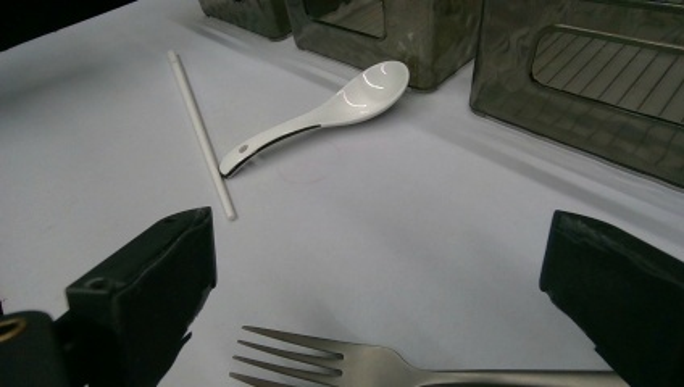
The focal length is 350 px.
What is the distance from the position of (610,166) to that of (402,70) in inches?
5.01

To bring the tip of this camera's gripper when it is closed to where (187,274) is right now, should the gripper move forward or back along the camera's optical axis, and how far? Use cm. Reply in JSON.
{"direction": "back", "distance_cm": 4.1}

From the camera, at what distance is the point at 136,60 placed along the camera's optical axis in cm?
36.3

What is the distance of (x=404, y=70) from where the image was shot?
224 millimetres

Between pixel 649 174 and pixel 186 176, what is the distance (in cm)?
25.7

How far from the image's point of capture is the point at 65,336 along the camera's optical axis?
0.053 m

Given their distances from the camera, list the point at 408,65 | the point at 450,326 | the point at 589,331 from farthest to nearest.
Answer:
1. the point at 408,65
2. the point at 450,326
3. the point at 589,331

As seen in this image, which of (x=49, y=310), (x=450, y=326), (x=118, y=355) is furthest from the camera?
(x=49, y=310)

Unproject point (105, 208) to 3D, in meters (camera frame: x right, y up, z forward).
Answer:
(-0.148, -0.010, 0.218)

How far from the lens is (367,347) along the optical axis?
138 mm

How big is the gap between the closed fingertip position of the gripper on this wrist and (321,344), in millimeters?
64

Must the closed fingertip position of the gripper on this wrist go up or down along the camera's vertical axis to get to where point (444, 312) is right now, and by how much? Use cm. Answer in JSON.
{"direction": "down", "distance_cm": 4.2}

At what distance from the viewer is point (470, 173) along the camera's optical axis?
7.50 inches

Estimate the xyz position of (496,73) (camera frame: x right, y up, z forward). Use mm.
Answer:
(86, 67, 194)

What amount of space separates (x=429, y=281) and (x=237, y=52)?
0.944 feet

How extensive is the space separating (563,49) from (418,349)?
238mm

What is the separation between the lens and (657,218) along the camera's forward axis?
0.513ft

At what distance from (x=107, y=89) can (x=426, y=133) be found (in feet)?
0.993

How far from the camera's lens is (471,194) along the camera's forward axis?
0.594ft

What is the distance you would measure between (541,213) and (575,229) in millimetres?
102

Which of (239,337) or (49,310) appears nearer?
(239,337)

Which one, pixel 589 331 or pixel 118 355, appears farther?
pixel 589 331

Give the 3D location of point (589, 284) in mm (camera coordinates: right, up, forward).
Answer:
(53, -20, 75)

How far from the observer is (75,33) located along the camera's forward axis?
447mm

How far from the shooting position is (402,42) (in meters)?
0.228

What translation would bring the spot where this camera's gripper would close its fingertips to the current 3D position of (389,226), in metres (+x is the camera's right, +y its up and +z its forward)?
(0.015, -0.010, 0.063)

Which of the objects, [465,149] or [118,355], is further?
[465,149]
